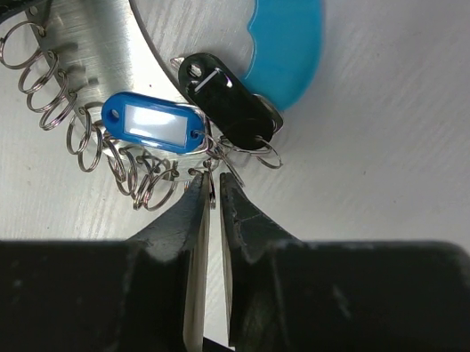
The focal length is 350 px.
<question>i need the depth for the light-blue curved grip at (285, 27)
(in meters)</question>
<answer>0.13 meters</answer>
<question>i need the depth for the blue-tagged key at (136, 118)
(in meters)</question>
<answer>0.16 meters</answer>
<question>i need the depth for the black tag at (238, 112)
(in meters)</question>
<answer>0.14 meters</answer>
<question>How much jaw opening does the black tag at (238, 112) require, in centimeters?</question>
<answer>2 centimeters</answer>
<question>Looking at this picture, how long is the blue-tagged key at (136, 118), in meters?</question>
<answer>0.05 meters</answer>
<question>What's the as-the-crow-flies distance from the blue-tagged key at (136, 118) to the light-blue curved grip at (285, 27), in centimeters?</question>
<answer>8 centimeters</answer>
